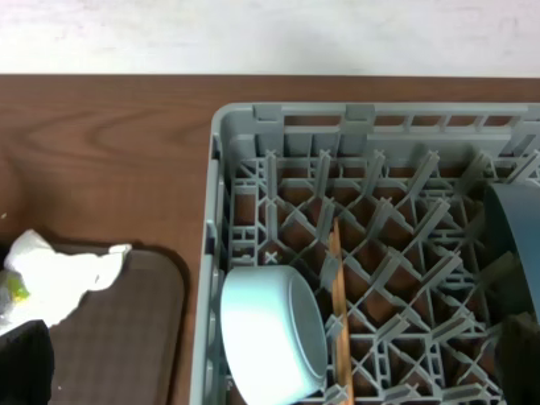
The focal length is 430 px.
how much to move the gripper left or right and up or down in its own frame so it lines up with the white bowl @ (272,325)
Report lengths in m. left by 0.005 m and down by 0.139 m
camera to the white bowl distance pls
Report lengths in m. 0.307 m
